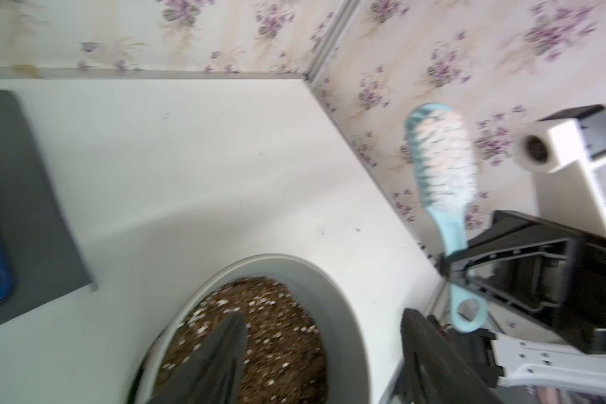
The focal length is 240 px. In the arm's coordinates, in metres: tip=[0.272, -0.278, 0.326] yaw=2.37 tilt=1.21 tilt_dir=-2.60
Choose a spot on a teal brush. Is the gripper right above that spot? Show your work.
Teal brush: pixel (444, 161)
Spot straight below the gripper: (183, 366)
Offset right in the image ~ 0.068 m
Offset up in the image ~ 0.089 m
Image right, in the arm's axes = (cos(yaw), sin(yaw)) = (cos(2.37), sin(2.37)) = (-0.717, 0.697)
Image up, in the arm's axes = (-sin(yaw), cos(yaw)) = (-0.697, -0.717)
Move = offset right * image right + offset up * image up = 0.068 * (-0.717, 0.697) + 0.089 * (-0.697, -0.717) = (-0.111, -0.016) m
Goal = tip + move = (0.272, -0.278) + (-0.111, -0.016) = (0.161, -0.294) m
Distance to move = sqrt((-0.111)**2 + (-0.016)**2) = 0.112 m
Lined up (within 0.02 m)? 0.112 >= 0.02, so no
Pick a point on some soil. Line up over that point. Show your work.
Soil: pixel (285, 352)
Spot straight below the gripper: (183, 366)
Offset right in the image ~ 0.086 m
Offset up in the image ~ 0.010 m
Image right, in the arm's axes = (cos(yaw), sin(yaw)) = (cos(2.37), sin(2.37)) = (-0.717, 0.697)
Image up, in the arm's axes = (-sin(yaw), cos(yaw)) = (-0.697, -0.717)
Move = offset right * image right + offset up * image up = 0.086 * (-0.717, 0.697) + 0.010 * (-0.697, -0.717) = (-0.069, 0.053) m
Goal = tip + move = (0.272, -0.278) + (-0.069, 0.053) = (0.203, -0.225) m
Distance to move = sqrt((-0.069)**2 + 0.053**2) = 0.087 m
Lined up to begin with (within 0.02 m)? 0.087 >= 0.02, so no
